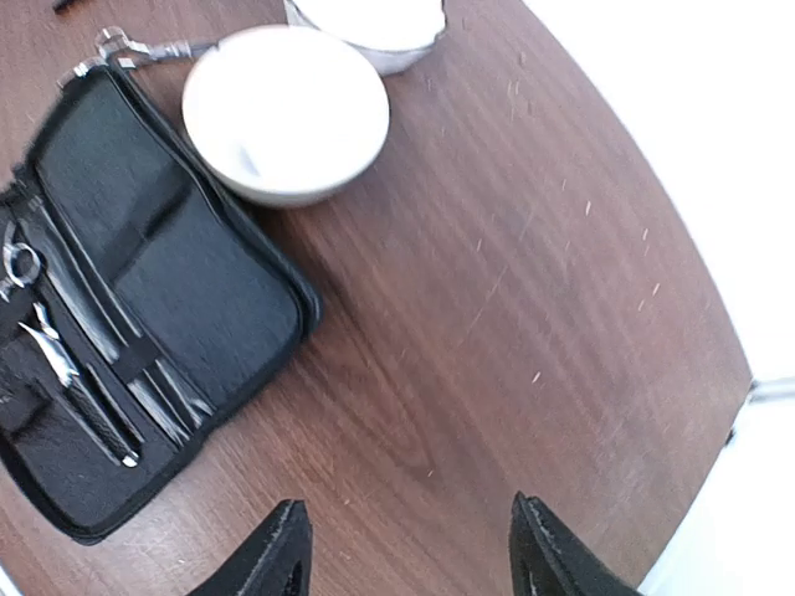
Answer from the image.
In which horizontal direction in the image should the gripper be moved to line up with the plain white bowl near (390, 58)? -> left
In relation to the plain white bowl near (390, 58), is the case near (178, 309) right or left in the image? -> left
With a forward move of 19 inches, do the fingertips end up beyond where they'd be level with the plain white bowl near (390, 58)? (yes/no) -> Yes.
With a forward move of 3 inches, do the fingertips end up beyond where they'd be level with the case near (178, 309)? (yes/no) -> No.
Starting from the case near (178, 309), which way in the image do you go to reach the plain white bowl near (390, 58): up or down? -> up
